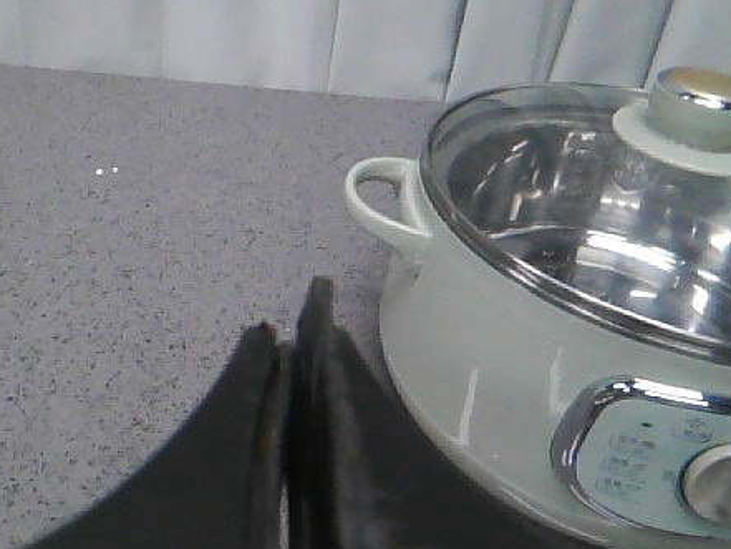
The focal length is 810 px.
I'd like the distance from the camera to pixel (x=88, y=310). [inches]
18.8 in

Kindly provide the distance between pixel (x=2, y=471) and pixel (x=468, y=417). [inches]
8.6 in

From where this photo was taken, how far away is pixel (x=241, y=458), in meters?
0.083 m

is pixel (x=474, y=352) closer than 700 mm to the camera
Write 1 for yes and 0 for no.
1

